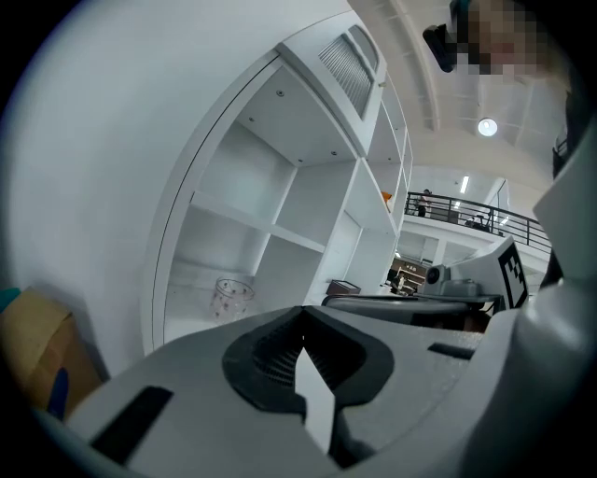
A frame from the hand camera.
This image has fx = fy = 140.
What's the depth to the point at (x=201, y=156)?
A) 2 cm B) 12 cm C) 26 cm D) 5 cm
B)
How much deeper does the point at (x=293, y=179) sit in the image than the point at (x=200, y=305)?
A) 6 cm B) 10 cm C) 17 cm
C)
What is the distance between the camera and the point at (x=393, y=203)?
A) 114 cm B) 57 cm C) 228 cm
B)
Given 30 cm, is the point at (x=298, y=187) nearer the camera than that?
A) No B) Yes
A)
How far off is the point at (x=393, y=203) from the point at (x=201, y=156)?
A) 70 cm B) 35 cm
A)
